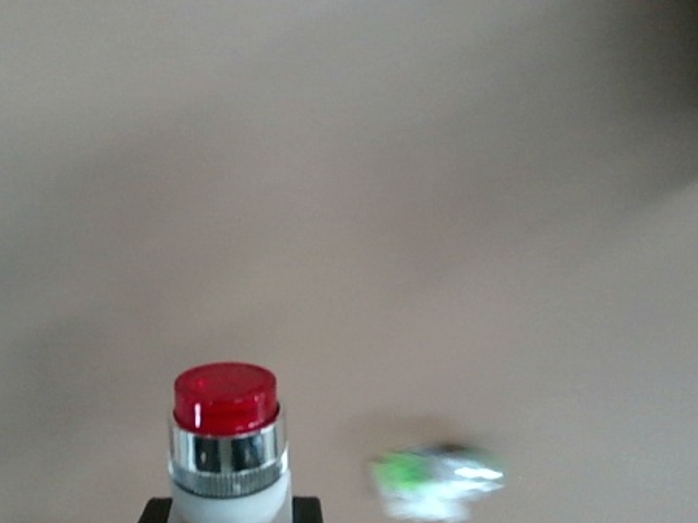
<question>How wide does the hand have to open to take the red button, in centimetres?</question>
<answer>Close to 2.3 cm.</answer>
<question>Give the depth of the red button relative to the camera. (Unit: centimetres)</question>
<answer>Maybe 13.2 cm.</answer>
